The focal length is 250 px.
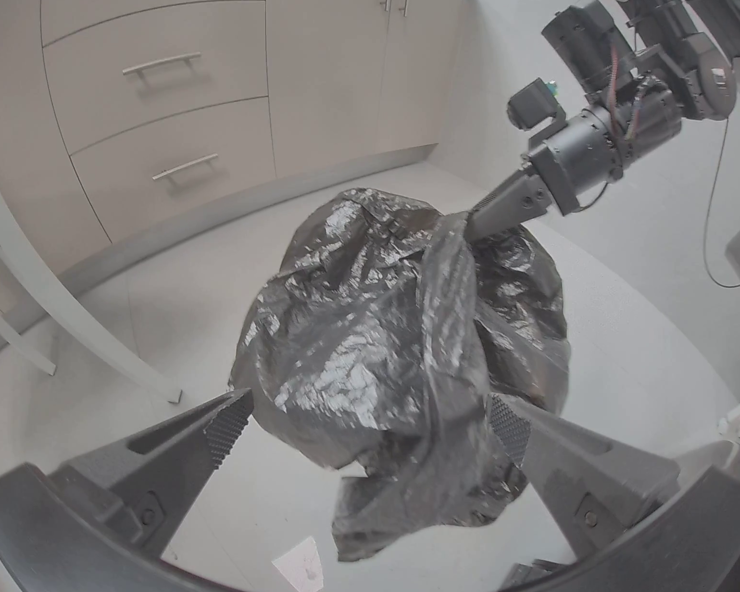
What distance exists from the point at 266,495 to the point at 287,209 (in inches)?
28.02

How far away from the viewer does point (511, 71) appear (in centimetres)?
60.7

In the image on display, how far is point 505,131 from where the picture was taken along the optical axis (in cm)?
76.3

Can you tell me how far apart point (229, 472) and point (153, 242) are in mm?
590

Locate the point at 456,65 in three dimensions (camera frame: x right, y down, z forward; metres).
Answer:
(0.356, -0.909, 0.721)

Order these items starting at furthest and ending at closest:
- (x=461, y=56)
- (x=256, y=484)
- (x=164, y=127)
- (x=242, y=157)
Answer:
(x=461, y=56) → (x=242, y=157) → (x=164, y=127) → (x=256, y=484)

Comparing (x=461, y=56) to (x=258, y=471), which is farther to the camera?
(x=461, y=56)

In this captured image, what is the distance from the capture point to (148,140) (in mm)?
332

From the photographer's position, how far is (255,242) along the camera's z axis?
23.99 inches

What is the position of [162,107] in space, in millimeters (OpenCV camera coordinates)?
(-406, -361, 310)

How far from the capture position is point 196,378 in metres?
0.374

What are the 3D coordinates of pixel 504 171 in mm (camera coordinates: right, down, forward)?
(546, -488, 858)

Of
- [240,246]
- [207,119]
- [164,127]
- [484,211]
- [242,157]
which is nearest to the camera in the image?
[484,211]

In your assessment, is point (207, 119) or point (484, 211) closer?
point (484, 211)

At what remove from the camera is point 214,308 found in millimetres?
468

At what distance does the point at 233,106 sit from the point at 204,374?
1.822 ft

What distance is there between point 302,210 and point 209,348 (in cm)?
48.4

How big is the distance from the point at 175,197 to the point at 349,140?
1.719 ft

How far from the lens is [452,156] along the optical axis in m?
0.988

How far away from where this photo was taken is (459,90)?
2.570ft

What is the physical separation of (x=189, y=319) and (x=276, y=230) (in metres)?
0.330

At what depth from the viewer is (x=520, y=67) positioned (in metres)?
0.577

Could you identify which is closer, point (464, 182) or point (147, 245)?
point (147, 245)
